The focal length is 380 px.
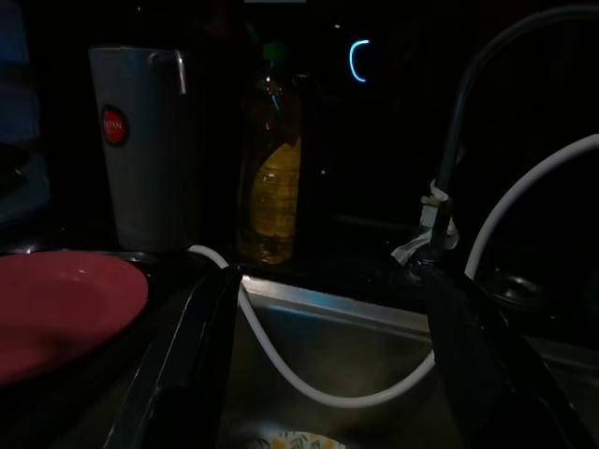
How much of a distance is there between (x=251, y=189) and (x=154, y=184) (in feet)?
0.374

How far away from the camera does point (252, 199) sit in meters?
0.478

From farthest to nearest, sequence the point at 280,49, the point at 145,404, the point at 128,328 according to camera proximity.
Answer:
the point at 280,49
the point at 128,328
the point at 145,404

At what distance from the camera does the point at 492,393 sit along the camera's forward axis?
6.8 cm

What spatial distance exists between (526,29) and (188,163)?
36.6 cm

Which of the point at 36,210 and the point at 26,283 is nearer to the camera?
the point at 26,283

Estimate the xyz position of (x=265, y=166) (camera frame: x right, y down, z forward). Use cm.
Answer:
(-4.0, -6.0, 45.7)

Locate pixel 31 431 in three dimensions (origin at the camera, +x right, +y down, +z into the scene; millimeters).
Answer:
(-181, 146, 254)

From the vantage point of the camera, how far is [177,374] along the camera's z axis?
0.065 m

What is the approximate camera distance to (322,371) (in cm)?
44.0

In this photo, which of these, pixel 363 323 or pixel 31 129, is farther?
pixel 31 129

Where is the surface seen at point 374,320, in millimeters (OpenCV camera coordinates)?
(85, 116, 419)

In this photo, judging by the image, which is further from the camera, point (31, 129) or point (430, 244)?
point (31, 129)

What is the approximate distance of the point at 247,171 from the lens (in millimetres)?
470

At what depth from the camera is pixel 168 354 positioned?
6.9cm

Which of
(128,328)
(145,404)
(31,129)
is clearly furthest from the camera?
(31,129)

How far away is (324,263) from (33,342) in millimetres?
312

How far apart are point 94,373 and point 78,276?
13.7cm

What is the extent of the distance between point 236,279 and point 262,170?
36.9 centimetres

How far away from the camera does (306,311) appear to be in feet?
1.422

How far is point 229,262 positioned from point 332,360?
17.3 centimetres

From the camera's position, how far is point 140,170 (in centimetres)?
43.2

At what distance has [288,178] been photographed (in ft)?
1.490
